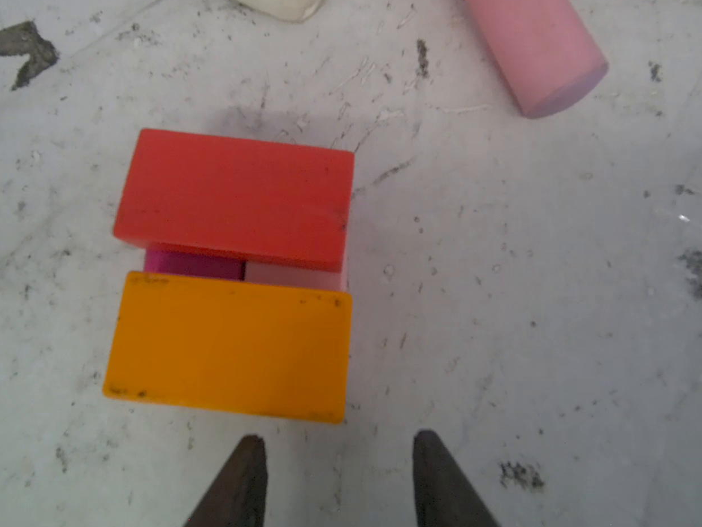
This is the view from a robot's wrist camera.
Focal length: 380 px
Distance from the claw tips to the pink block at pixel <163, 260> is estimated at 67 mm.
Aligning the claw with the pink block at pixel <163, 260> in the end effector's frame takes 49 mm to the left and 31 mm up.
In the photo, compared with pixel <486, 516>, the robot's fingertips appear higher.
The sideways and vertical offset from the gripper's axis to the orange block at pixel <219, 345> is 27 mm to the left and 22 mm up.
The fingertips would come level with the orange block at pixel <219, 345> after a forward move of 11 mm.
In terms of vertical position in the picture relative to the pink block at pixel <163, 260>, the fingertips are further down.
